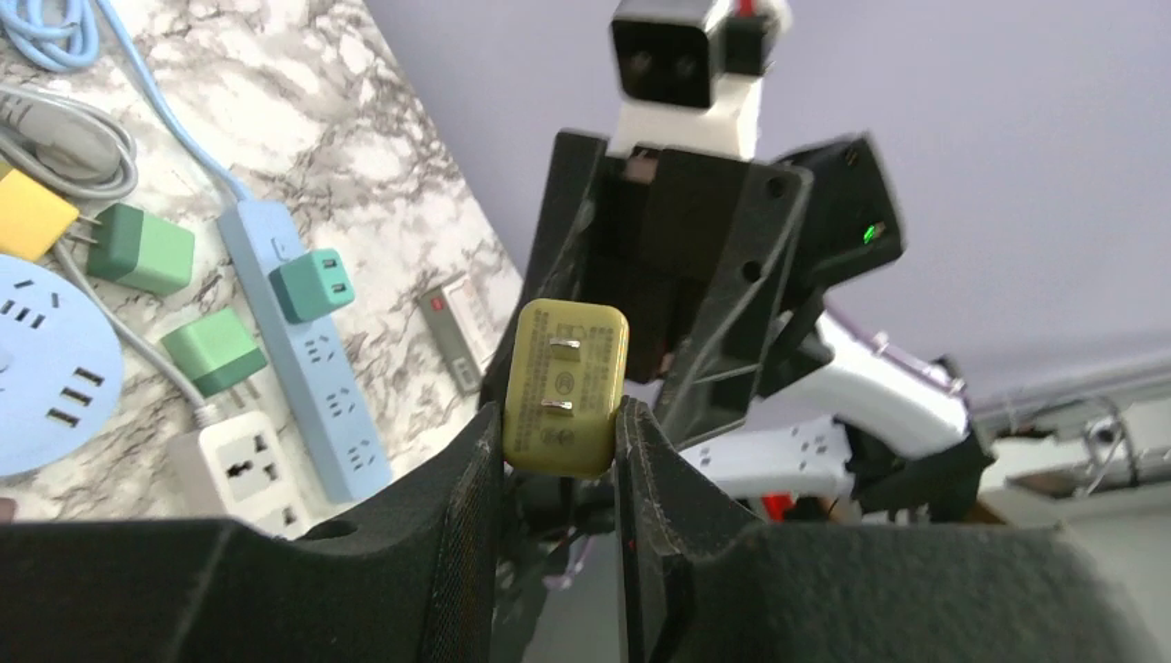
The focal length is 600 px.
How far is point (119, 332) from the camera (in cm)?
34.4
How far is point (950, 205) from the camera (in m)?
0.68
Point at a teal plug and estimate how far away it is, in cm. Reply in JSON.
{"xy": [311, 282], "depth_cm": 40.3}
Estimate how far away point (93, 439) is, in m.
0.32
